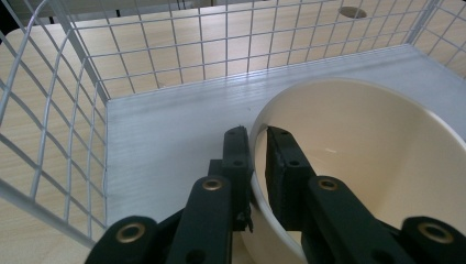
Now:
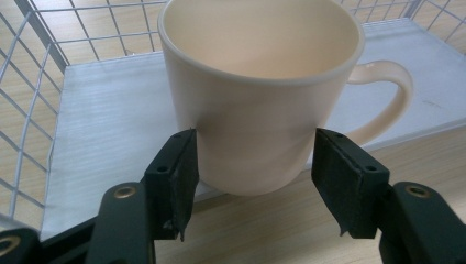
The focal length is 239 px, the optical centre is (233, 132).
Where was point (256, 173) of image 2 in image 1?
hidden
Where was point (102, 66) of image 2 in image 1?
[139, 99]
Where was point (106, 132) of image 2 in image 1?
[150, 160]
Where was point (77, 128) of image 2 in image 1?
[125, 156]
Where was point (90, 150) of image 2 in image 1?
[138, 176]
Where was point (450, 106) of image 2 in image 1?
[452, 128]
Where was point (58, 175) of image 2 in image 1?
[114, 199]
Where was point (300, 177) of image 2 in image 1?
hidden
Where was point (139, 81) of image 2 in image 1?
[173, 112]
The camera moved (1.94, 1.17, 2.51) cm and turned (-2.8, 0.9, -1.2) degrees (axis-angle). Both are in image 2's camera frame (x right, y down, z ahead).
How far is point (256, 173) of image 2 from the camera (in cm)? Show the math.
Match in image 1: hidden, so can't triangulate
Depth by eye ~ 11.4 cm
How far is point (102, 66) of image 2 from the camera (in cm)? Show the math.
Match in image 1: (139, 99)
Lens distortion: small
Corrected for the turn = (139, 99) rotated by (2.8, -0.9, 1.2) degrees = (135, 85)
Disparity in x = 135 - 102 = 33 px
Pixels from centre = 135 - 233 = -98 px
Depth = (focal length * move right - pixels from centre * move ahead) / disparity = (239 * 1.94 - (-98) * 2.51) / 33 = (463.66 - (-245.98)) / 33 = 709.64 / 33 = 21.5 cm
